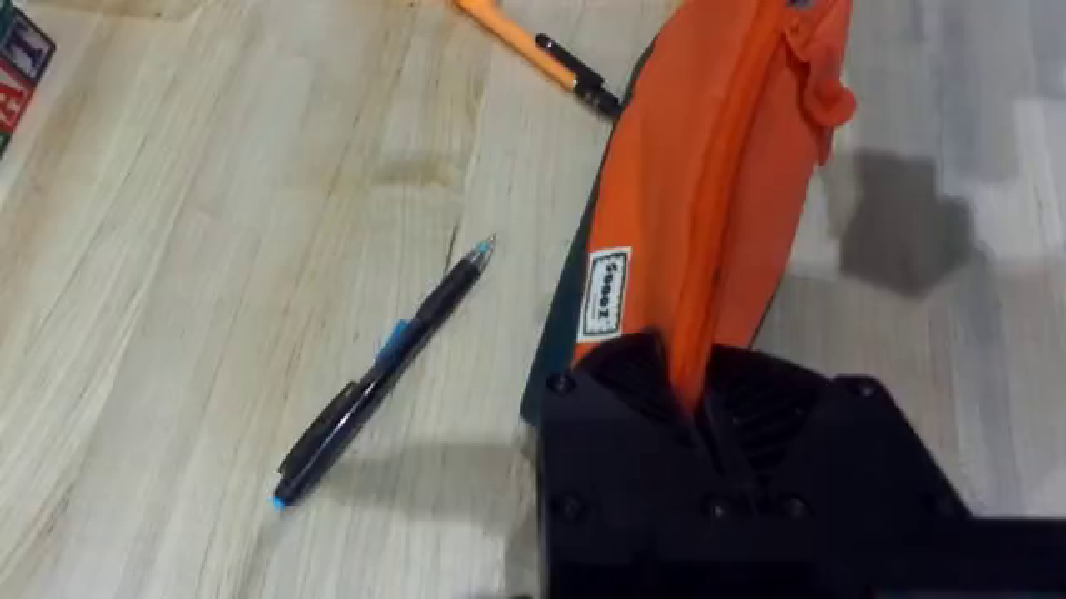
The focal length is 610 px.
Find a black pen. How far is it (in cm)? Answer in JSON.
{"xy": [323, 441], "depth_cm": 25.1}
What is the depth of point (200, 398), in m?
0.27
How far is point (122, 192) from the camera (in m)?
0.30
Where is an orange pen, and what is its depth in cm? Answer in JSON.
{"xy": [583, 82], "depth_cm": 30.7}
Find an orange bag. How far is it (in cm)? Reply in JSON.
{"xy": [742, 100], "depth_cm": 19.0}
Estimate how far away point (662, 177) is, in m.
0.21
